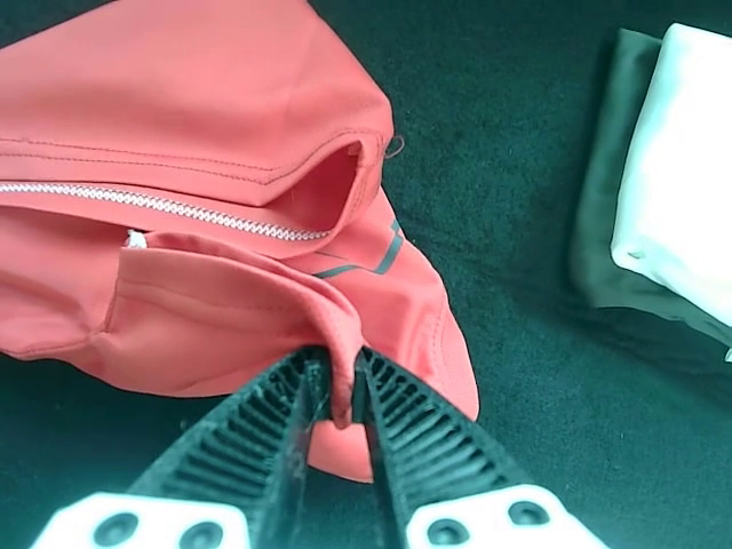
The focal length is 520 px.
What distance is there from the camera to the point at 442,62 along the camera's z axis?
0.899 ft

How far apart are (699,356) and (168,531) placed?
27.5 centimetres

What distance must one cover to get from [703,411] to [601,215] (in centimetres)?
11.1

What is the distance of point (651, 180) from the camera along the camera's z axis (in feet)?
0.744

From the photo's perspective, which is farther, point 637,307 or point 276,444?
point 637,307

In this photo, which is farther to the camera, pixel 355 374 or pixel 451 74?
pixel 451 74

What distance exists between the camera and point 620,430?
0.820 feet

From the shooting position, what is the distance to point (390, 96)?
0.874ft

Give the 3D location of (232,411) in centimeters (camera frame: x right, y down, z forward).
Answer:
(-2.4, 2.7, 9.9)

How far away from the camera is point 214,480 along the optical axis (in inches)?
3.33

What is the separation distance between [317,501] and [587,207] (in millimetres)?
188

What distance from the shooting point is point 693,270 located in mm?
216

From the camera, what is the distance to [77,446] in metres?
0.214

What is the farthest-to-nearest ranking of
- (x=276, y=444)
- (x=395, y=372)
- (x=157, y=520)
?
(x=395, y=372) > (x=276, y=444) > (x=157, y=520)

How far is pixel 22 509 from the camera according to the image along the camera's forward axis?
20.7cm

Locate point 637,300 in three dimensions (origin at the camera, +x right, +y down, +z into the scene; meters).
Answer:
(0.125, 0.015, 0.236)

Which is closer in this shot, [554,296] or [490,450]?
[490,450]

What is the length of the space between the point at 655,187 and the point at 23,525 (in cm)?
29.6

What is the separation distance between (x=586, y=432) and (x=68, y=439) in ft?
0.753

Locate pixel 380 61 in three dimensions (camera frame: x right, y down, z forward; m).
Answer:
(0.010, -0.107, 0.269)

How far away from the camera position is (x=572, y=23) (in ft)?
0.948

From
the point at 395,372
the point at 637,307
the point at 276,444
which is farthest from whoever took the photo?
the point at 637,307

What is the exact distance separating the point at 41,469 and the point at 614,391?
0.843ft
